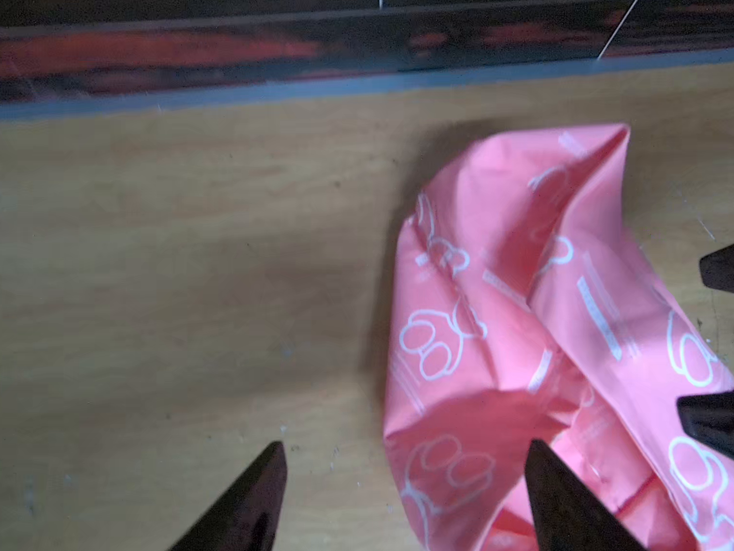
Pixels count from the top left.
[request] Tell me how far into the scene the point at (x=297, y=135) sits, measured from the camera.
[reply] About 27.1 centimetres.
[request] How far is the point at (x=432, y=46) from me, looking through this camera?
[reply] About 27.2 centimetres.
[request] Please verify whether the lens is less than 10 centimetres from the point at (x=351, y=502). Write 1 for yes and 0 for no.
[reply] 0
